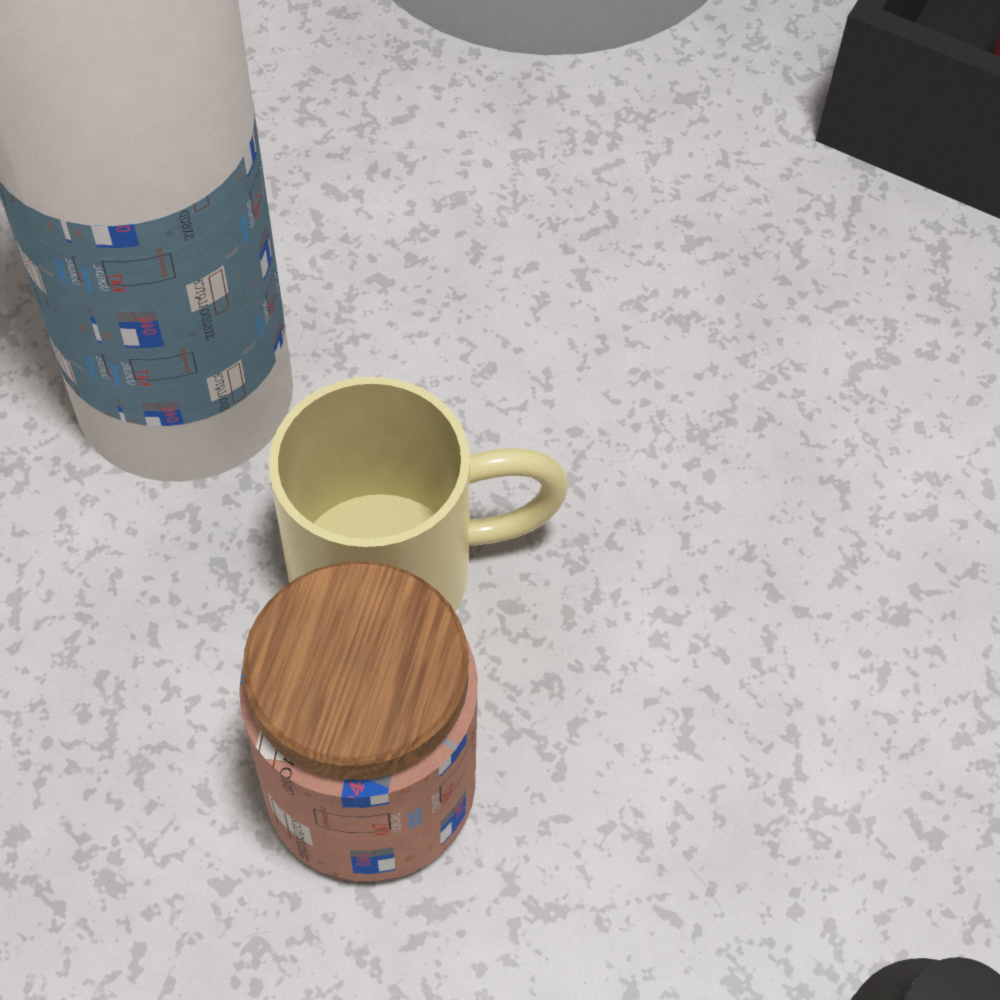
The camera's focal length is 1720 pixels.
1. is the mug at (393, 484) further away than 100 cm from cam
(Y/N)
N.
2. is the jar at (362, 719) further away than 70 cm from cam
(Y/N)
N.
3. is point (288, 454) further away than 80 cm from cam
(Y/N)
N.
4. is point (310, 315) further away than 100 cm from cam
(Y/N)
N.
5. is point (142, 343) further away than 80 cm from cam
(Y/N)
N.
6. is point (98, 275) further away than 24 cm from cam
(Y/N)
Y.
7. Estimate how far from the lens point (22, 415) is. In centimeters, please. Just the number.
68.8
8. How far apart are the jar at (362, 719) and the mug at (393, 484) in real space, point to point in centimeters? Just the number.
16.7
